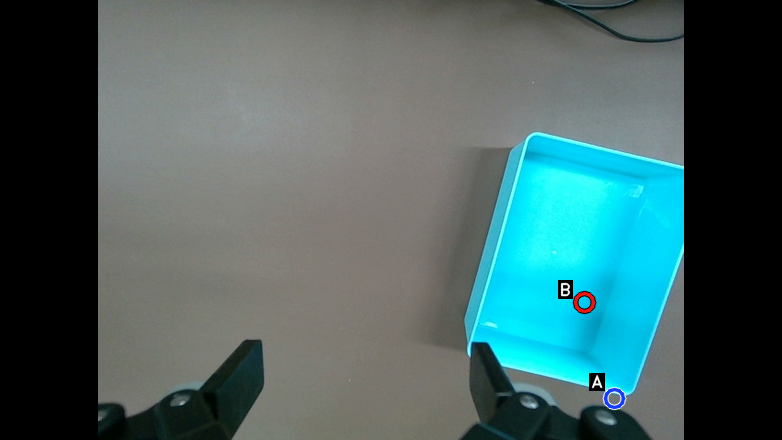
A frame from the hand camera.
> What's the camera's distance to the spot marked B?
approximately 22.7 inches
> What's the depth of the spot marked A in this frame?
approximately 23.4 inches
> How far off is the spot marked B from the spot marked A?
approximately 7.0 inches
